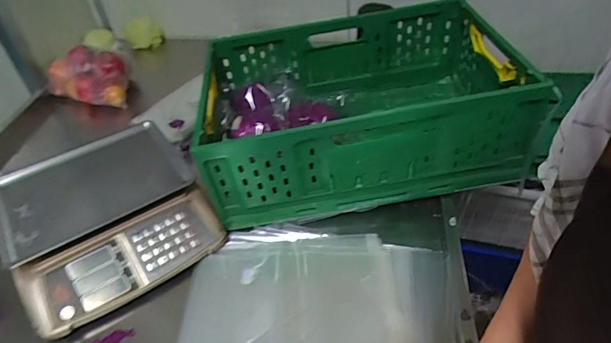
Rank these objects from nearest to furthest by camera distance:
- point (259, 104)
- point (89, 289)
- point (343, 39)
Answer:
point (89, 289) → point (259, 104) → point (343, 39)

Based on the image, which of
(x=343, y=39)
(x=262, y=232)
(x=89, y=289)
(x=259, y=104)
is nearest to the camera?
(x=89, y=289)

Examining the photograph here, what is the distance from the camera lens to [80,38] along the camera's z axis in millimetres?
1278

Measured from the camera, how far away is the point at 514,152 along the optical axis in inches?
29.49

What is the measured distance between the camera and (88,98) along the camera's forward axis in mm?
1089

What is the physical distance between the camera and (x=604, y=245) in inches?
9.66

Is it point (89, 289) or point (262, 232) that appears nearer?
point (89, 289)

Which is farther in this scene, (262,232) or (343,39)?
(343,39)

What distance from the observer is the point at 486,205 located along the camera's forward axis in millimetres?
1196

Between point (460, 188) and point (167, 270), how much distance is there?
56.7 centimetres

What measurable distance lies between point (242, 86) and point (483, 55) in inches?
21.83

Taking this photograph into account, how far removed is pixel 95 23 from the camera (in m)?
1.32

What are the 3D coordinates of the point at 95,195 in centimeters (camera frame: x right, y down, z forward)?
(-42.8, 4.9, 81.6)

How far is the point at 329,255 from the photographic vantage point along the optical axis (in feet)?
2.43

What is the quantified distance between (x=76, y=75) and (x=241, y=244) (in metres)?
0.68

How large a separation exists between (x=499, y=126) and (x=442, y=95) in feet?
1.26

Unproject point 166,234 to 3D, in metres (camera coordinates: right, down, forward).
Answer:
(-0.253, 0.114, 0.731)

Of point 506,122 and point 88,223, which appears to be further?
point 88,223

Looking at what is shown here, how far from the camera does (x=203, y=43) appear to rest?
128.9cm

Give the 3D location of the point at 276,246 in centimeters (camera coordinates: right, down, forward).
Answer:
(-5.4, 14.3, 76.4)

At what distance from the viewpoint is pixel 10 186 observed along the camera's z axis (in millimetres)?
752

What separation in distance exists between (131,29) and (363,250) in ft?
3.63

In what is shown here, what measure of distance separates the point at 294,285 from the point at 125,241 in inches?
12.03
